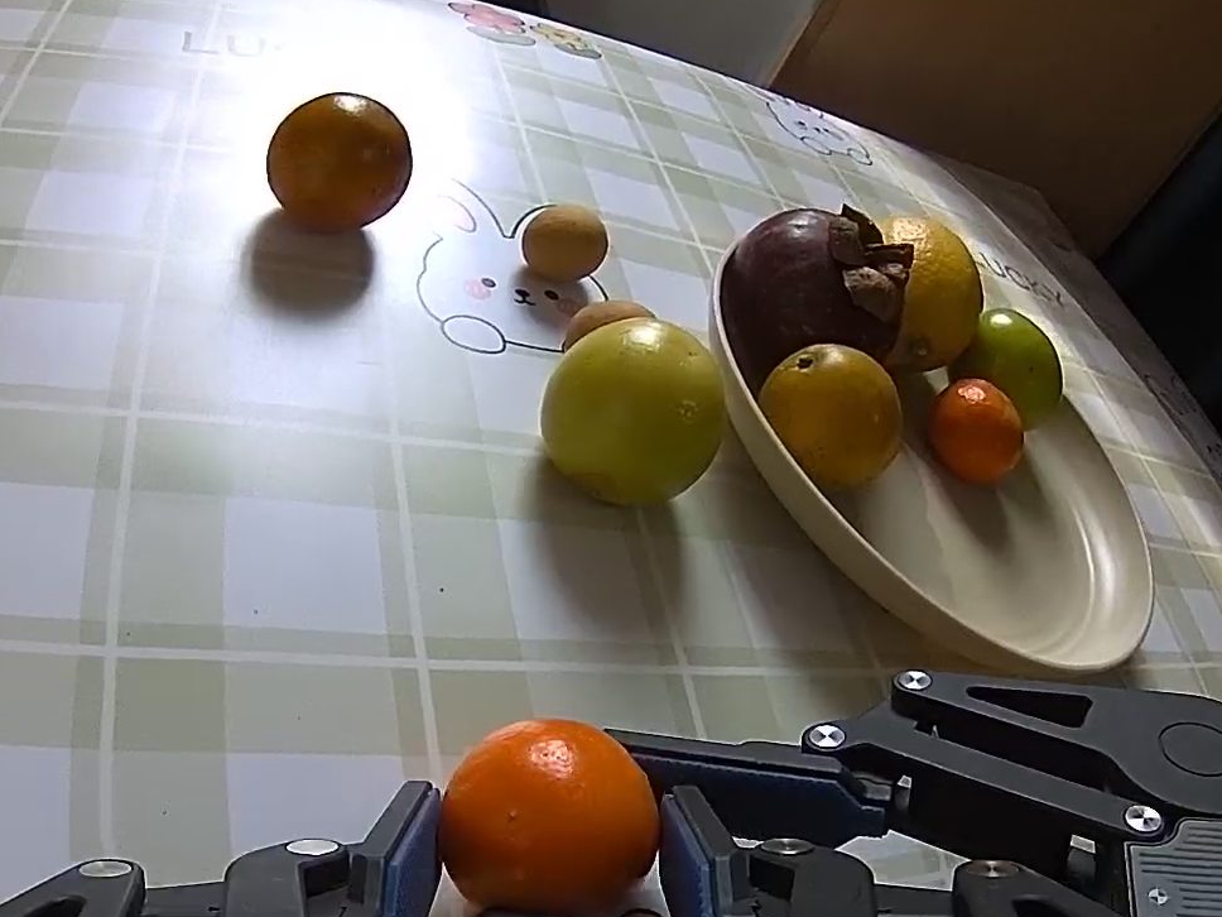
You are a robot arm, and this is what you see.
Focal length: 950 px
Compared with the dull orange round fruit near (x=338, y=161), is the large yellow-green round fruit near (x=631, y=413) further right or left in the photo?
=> right
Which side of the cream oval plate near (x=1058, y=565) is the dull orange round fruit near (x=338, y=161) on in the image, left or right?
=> left
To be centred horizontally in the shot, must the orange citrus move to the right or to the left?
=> left
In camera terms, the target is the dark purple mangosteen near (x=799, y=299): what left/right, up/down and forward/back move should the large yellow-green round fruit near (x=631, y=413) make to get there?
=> 0.056 m to the right, 0.045 m up, 0.049 m forward
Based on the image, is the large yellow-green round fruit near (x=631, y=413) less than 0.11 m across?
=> yes
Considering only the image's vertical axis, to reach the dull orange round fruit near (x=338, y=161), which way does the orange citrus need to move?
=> up
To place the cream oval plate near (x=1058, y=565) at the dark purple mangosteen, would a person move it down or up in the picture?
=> up
